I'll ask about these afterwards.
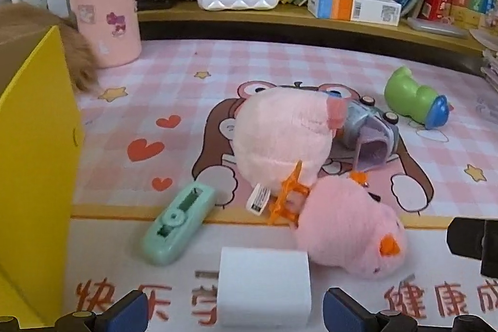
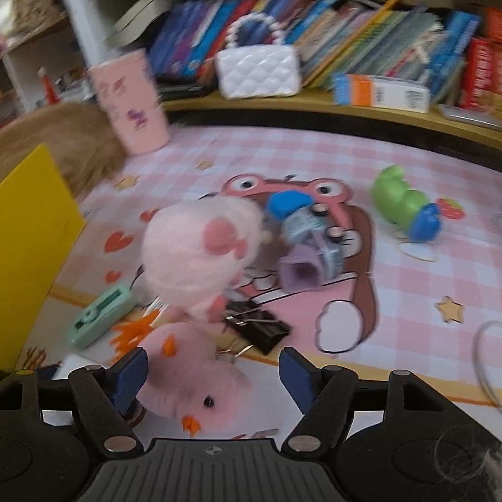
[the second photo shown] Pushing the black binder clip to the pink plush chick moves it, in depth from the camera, closer
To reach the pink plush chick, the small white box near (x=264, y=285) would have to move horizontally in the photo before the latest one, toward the right.
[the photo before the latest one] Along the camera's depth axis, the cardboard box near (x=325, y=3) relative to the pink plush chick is farther.
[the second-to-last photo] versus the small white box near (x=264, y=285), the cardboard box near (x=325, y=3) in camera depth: farther
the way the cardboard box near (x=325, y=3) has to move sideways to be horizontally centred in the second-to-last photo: left.
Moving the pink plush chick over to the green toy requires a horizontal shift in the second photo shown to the right.
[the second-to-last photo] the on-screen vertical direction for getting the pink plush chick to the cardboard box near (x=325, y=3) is up
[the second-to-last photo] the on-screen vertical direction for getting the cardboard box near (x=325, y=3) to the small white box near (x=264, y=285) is down
